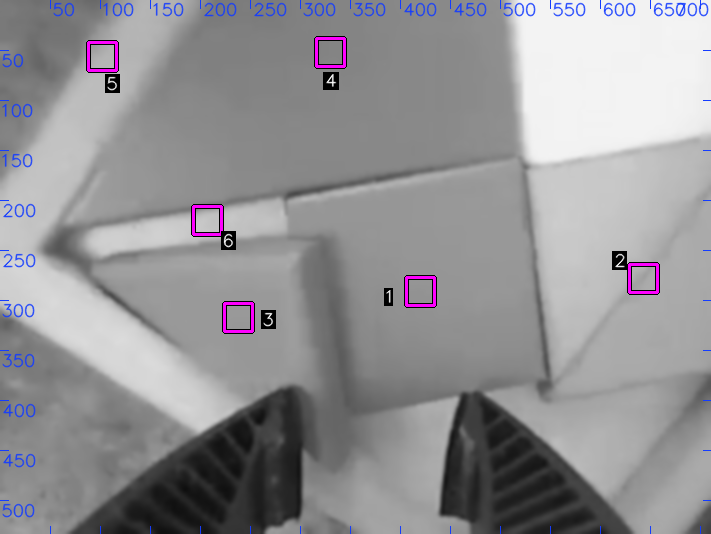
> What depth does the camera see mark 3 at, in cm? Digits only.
12.6
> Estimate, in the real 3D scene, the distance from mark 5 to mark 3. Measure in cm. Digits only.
4.3
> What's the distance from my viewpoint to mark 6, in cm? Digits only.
12.8
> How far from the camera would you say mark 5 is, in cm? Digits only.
11.9
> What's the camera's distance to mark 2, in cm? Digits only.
13.3
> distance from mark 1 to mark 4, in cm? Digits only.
3.9
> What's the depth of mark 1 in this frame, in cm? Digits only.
13.0
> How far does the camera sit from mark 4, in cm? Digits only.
12.2
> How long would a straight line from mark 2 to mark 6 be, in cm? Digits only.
6.9
